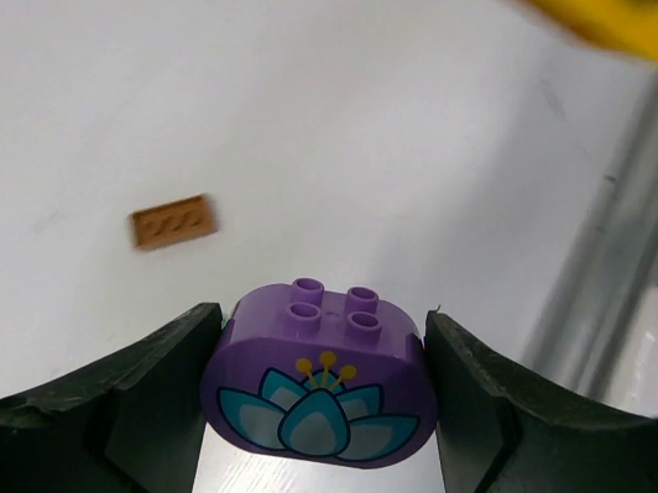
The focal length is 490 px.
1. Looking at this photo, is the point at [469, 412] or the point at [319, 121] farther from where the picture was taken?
the point at [319, 121]
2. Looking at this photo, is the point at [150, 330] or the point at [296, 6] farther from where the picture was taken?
the point at [296, 6]
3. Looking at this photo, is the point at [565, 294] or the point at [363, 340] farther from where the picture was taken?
the point at [565, 294]
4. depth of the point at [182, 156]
42.1 cm
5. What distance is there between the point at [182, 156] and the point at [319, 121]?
12.2 cm
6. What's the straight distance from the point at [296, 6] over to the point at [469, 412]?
46.1 cm
